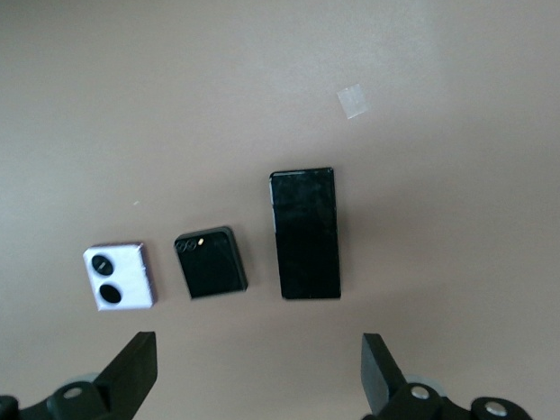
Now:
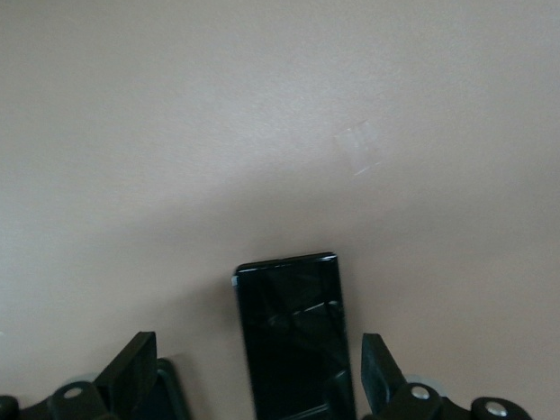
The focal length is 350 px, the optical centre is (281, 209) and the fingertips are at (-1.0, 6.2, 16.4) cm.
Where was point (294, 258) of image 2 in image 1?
[307, 169]
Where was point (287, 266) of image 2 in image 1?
[302, 173]
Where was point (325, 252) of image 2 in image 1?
[326, 167]
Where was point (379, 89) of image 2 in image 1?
[367, 62]
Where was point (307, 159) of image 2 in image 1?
[318, 107]
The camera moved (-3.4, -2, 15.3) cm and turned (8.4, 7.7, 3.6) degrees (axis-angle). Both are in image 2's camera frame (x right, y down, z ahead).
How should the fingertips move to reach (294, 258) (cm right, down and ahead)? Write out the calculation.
Match in image 1: (307, 169)
Lens distortion: small
Without the rotation = (307, 169) rotated by (-8.4, -7.7, -3.6) degrees = (259, 220)
Parallax in y = 220 - 258 = -38 px
Pixels from centre = 220 - 209 = 11 px
Depth = (focal length * move down - pixels from centre * move ahead) / parallax = (350 * (-2) - 11 * 15.3) / (-38) = (-700 - 168.3) / (-38) = -868.3 / (-38) = 22.8 cm
Right of the camera = (x - centre x) * depth / focal length = (294 - 281) * 22.8 / 350 = 0.8 cm
Down from the camera = (y - centre y) * depth / focal length = (258 - 209) * 22.8 / 350 = 3.2 cm
Offset = (right, down, depth) - fingertips = (0.8, 3.2, 22.8) - (-1.0, 6.2, 16.4) = (1.8, -3.0, 6.4) cm
Would closing now pinch that exact spot? no
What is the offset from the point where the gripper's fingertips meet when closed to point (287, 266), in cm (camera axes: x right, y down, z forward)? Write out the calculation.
Match in image 1: (302, 173)
Lens distortion: small
Without the rotation = (302, 173) rotated by (-8.4, -7.7, -3.6) degrees = (254, 225)
Parallax in y = 225 - 266 = -41 px
Pixels from centre = 225 - 209 = 16 px
Depth = (focal length * move down - pixels from centre * move ahead) / parallax = (350 * (-2) - 16 * 15.3) / (-41) = (-700 - 244.8) / (-41) = -944.8 / (-41) = 23.0 cm
Right of the camera = (x - centre x) * depth / focal length = (287 - 281) * 23.0 / 350 = 0.4 cm
Down from the camera = (y - centre y) * depth / focal length = (266 - 209) * 23.0 / 350 = 3.7 cm
Offset = (right, down, depth) - fingertips = (0.4, 3.7, 23.0) - (-1.0, 6.2, 16.4) = (1.4, -2.5, 6.6) cm
Would closing now pinch that exact spot? no
